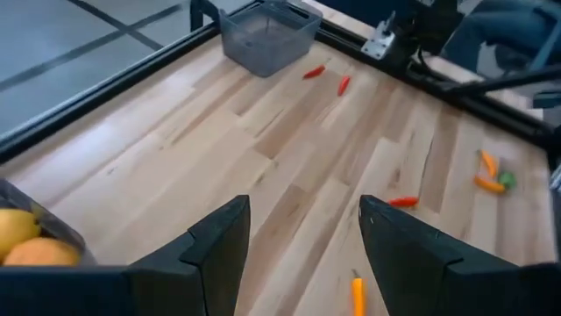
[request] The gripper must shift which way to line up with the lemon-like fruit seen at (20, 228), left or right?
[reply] Left.
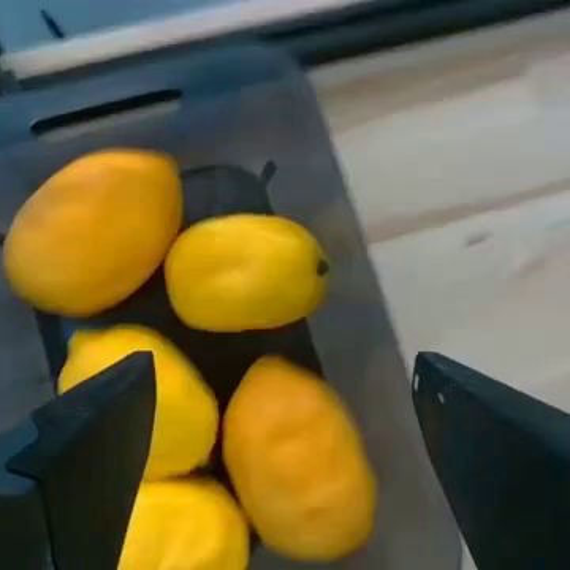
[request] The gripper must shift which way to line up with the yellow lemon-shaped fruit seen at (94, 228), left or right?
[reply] Left.
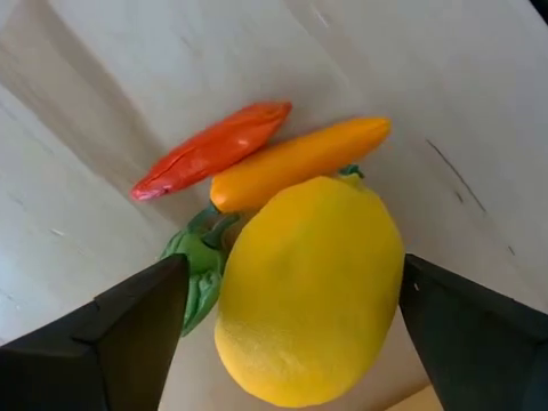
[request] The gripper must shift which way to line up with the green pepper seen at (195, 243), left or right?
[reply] Left.
